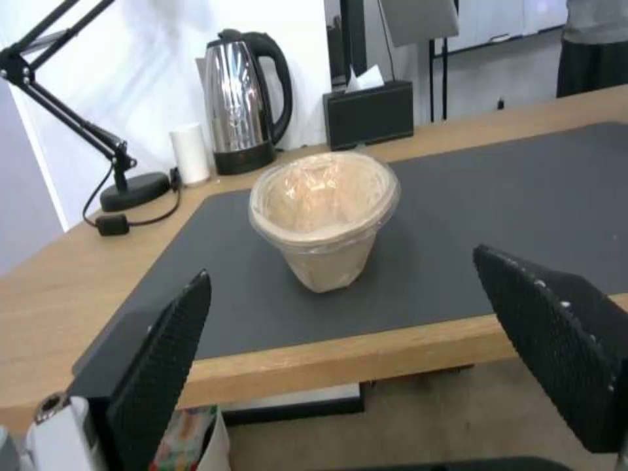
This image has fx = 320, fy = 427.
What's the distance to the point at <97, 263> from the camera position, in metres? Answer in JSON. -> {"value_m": 0.479}
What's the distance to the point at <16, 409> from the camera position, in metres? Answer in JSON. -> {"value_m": 0.268}
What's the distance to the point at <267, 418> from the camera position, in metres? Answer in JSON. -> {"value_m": 1.257}
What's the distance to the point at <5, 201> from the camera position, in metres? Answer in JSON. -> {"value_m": 0.771}
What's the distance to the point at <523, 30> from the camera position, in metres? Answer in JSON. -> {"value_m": 2.540}
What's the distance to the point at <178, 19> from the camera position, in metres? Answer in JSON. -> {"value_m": 0.780}
